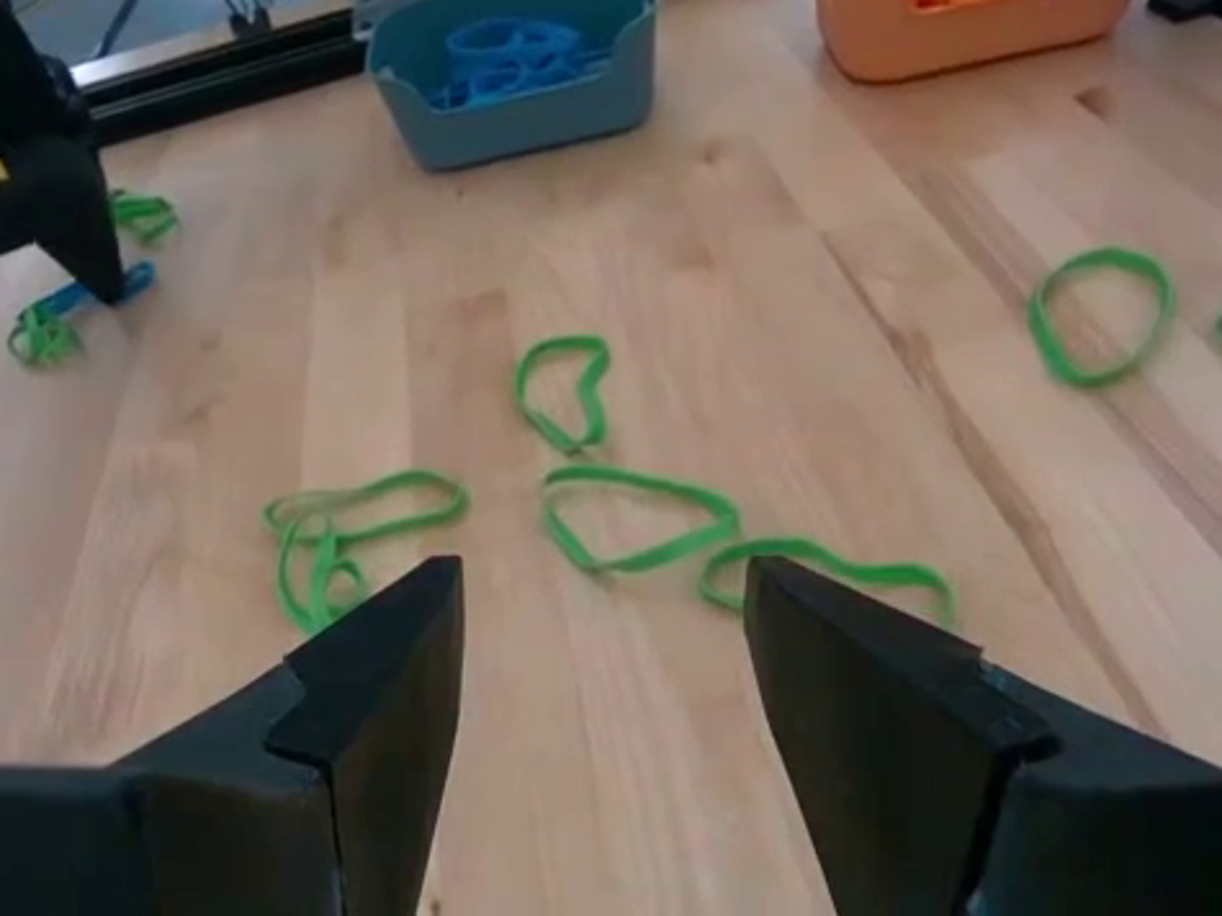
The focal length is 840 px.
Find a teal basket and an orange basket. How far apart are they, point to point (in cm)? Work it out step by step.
Teal basket: pixel (592, 106), depth: about 43.3 cm
Orange basket: pixel (901, 32), depth: about 40.2 cm
Offset in the image plane: about 15.0 cm
Depth offset = 43.3 - 40.2 = 3.1 cm
Distance = sqrt(offset in the image plane^2 + depth offset^2) = sqrt(15.0^2 + 3.1^2) = 15.3 cm
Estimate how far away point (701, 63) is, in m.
0.482
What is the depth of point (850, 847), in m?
0.081
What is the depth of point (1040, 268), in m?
0.321
